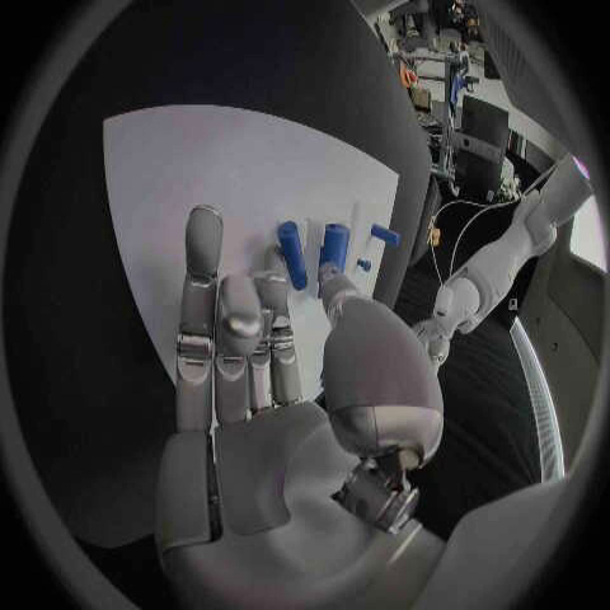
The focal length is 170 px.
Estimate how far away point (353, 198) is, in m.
0.19
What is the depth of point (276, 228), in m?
0.14
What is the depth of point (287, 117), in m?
0.10
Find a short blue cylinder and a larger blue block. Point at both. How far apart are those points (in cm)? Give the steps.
Short blue cylinder: pixel (294, 252), depth ≈ 13.4 cm
Larger blue block: pixel (334, 243), depth ≈ 15.0 cm
Gap in the image plane ≈ 3.8 cm
Depth gap = 15.0 − 13.4 = 1.6 cm
Distance = √(gap in the image plane² + depth gap²) = √(3.8² + 1.6²) = 4.1 cm
